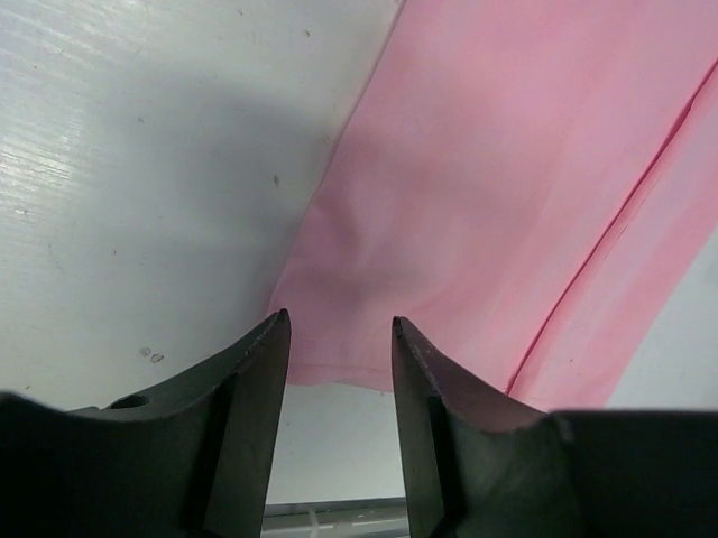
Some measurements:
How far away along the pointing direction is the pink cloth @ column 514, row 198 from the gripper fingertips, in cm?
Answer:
8.0cm
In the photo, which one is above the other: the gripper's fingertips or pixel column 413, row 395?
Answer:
the gripper's fingertips
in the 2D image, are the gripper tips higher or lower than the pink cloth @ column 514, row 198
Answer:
lower
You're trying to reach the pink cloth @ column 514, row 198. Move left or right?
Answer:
right
